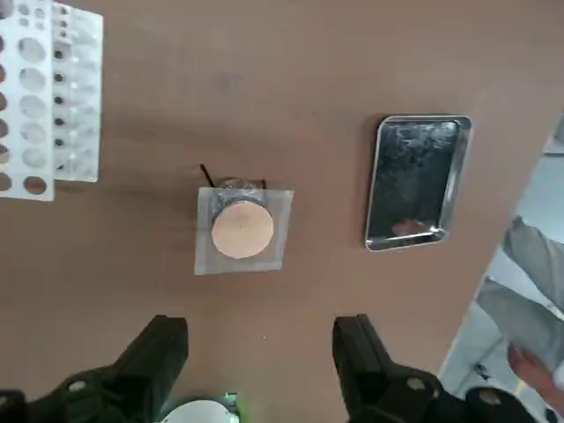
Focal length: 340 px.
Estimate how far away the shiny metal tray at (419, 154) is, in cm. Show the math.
True size ~ 26.4 cm
Edges: (409, 245), (425, 116)
Apparent size = sqrt((425 - 409)**2 + (245 - 116)**2) = 130 px
Distance = focal length * true size / apparent size = 340 * 26.4 / 130 = 69.0 cm
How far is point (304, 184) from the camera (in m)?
0.603
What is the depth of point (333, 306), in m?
0.732
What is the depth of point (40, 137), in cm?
37.6
